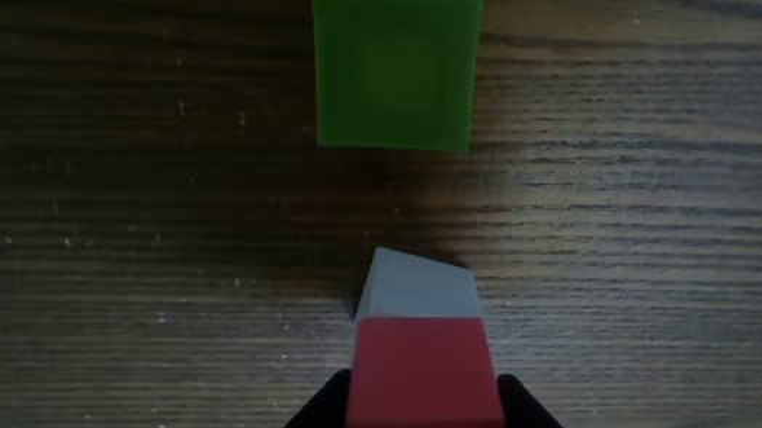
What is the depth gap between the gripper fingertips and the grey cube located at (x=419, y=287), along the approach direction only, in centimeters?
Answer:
Still 2.2 centimeters.
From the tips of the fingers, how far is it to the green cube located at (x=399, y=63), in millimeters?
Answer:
My estimate: 65 millimeters.
